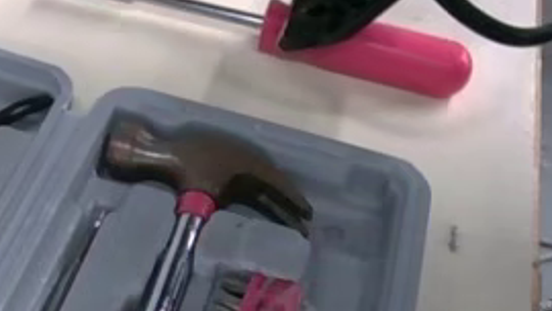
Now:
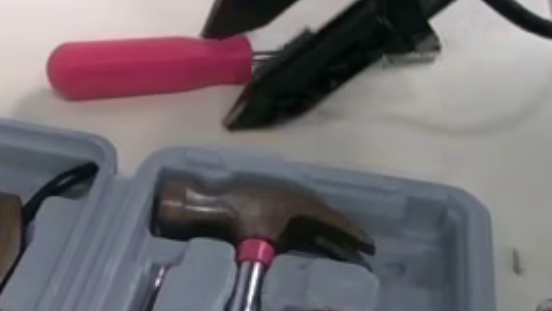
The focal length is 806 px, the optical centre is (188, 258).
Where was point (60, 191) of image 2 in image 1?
[12, 120]
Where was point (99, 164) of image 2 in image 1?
[54, 97]
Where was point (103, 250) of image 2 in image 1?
[46, 188]
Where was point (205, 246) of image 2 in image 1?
[148, 193]
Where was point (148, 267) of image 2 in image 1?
[89, 208]
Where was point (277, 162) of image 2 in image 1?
[231, 115]
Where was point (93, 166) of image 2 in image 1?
[48, 98]
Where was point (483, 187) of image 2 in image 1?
[435, 158]
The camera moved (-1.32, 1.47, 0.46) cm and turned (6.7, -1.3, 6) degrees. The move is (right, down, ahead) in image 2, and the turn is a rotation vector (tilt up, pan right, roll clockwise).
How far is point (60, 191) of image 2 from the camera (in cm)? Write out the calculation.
In image 1: (12, 120)
Lens distortion: small
Corrected for the turn = (12, 120) rotated by (-6.7, 1.3, -6) degrees = (25, 234)
Disparity in y = 234 - 191 = 43 px
Pixels from centre = 234 - 258 = -24 px
Depth = (focal length · move down - pixels from centre · move ahead) / disparity = (806 · 1.47 - (-24) · 0.46) / 43 = (1184.82 - (-11.04)) / 43 = 1195.86 / 43 = 27.8 cm
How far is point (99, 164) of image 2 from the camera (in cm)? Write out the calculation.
In image 1: (54, 97)
Lens distortion: small
Corrected for the turn = (54, 97) rotated by (-6.7, 1.3, -6) degrees = (64, 207)
Disparity in y = 207 - 164 = 43 px
Pixels from centre = 207 - 258 = -51 px
Depth = (focal length · move down - pixels from centre · move ahead) / disparity = (806 · 1.47 - (-51) · 0.46) / 43 = (1184.82 - (-23.46)) / 43 = 1208.28 / 43 = 28.1 cm
